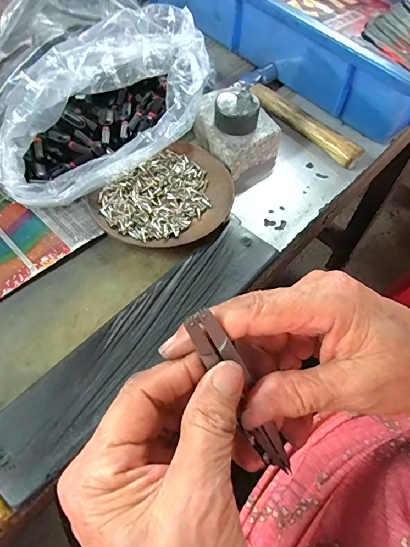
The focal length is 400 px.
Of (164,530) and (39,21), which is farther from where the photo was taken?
(39,21)

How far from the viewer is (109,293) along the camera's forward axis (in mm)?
286

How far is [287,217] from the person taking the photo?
33.4cm

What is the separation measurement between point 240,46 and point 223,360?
394mm

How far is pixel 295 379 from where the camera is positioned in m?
0.182

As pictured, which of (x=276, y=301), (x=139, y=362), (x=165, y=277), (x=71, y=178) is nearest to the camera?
(x=276, y=301)

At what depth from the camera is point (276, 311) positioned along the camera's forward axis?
0.570 feet

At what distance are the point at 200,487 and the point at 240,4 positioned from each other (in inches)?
17.01

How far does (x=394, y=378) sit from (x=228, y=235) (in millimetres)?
162

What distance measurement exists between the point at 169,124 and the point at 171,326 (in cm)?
17.7

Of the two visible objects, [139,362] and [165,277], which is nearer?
[139,362]

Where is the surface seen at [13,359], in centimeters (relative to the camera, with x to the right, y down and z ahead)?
(-12.3, 5.5, 25.7)

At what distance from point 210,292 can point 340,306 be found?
11.9 centimetres

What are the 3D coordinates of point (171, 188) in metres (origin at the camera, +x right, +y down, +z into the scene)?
(-0.028, -0.071, 0.328)

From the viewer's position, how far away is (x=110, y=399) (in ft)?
0.779

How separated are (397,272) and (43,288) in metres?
1.024

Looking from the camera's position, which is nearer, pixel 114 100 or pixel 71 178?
pixel 71 178

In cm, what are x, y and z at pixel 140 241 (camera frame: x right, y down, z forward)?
(-4.8, -2.4, 29.4)

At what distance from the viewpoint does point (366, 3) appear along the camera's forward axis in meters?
0.541

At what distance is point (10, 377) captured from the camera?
0.821 feet

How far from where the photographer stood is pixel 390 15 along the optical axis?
17.48 inches

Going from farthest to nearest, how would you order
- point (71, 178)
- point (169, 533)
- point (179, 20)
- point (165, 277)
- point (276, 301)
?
point (179, 20)
point (71, 178)
point (165, 277)
point (276, 301)
point (169, 533)

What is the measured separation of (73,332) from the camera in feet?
0.882
